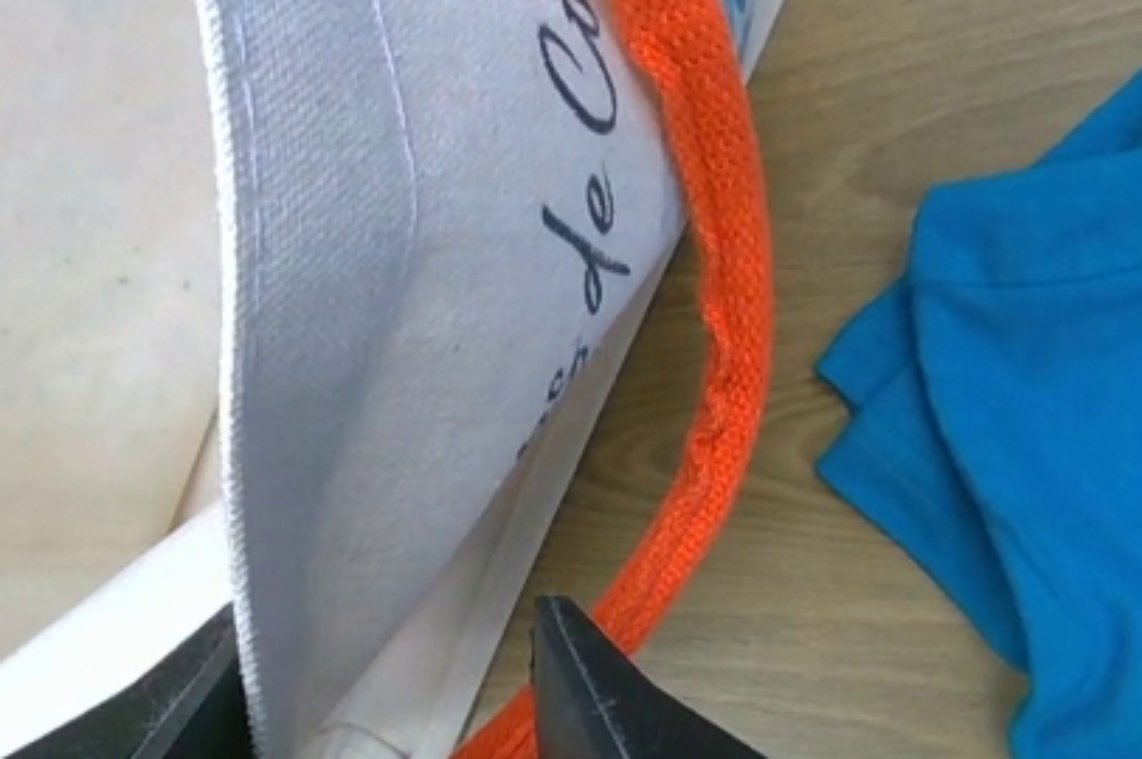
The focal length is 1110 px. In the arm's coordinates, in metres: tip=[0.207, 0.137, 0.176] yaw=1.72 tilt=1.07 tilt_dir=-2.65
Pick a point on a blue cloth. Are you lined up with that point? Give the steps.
Blue cloth: pixel (1089, 386)
Going straight down, the gripper lands at: (398, 624)
Offset right in the picture ≈ 0.080 m
Offset up in the picture ≈ 0.047 m
Picture right, in the arm's axes = (cos(yaw), sin(yaw)) = (cos(1.72), sin(1.72)) = (-0.149, 0.989)
Picture up, in the arm's axes = (-sin(yaw), cos(yaw)) = (-0.989, -0.149)
Move = offset right · picture right + offset up · picture up = 0.080 · (-0.149, 0.989) + 0.047 · (-0.989, -0.149) = (-0.058, 0.072) m
Goal = tip + move = (0.207, 0.137) + (-0.058, 0.072) = (0.149, 0.209) m
Distance to move = √((-0.058)² + 0.072²) = 0.092 m
Lined up (within 0.02 m)? 0.092 ≥ 0.02, so no
